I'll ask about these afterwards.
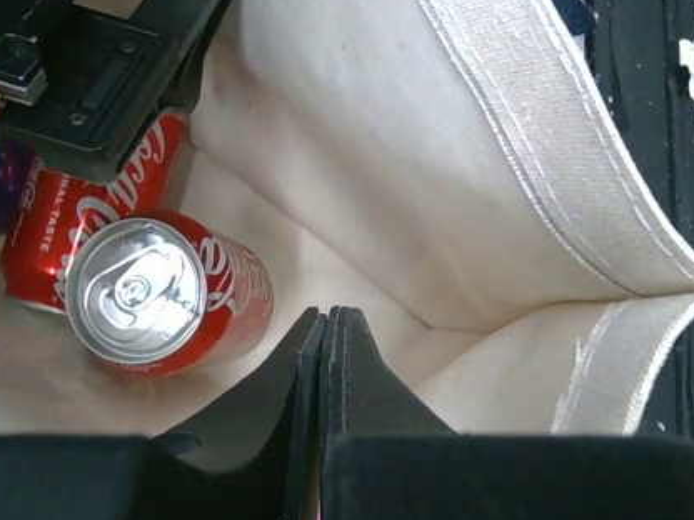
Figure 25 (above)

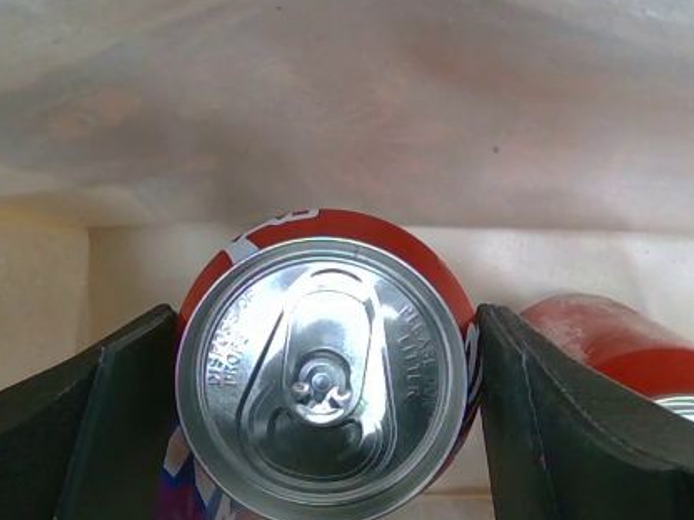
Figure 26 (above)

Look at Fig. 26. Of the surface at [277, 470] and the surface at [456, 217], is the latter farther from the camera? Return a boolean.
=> true
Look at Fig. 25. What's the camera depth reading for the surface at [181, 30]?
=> 199 mm
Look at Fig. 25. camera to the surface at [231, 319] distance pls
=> 259 mm
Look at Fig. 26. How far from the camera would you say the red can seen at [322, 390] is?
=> 123 mm
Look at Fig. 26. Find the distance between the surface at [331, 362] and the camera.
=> 124 mm
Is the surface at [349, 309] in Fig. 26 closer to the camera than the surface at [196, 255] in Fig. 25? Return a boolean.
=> true
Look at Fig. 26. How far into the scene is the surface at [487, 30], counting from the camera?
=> 112 mm
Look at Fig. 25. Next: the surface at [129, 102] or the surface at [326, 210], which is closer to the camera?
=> the surface at [129, 102]
